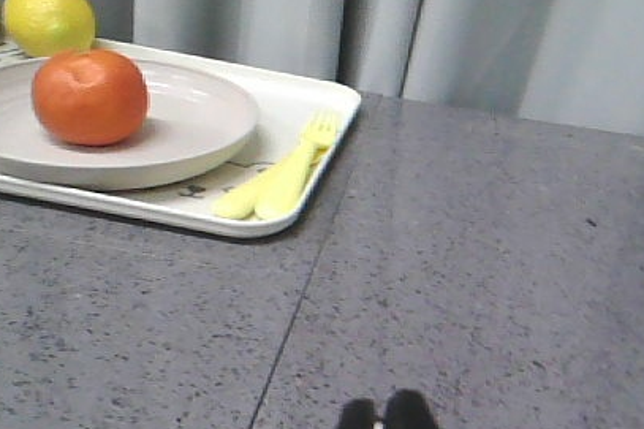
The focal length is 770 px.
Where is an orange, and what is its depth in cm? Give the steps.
Pixel: (89, 94)
Endpoints: (90, 49), (90, 144)
Apparent span = 144 - 49 = 95 px
Real span ~ 6.0 cm
Distance from the camera = focal length * real span / apparent span = 770 * 6.0 / 95 = 48.6 cm
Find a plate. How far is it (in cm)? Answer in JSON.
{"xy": [201, 117], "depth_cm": 57.1}
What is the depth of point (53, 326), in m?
0.351
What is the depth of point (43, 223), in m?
0.433
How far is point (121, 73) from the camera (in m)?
0.492
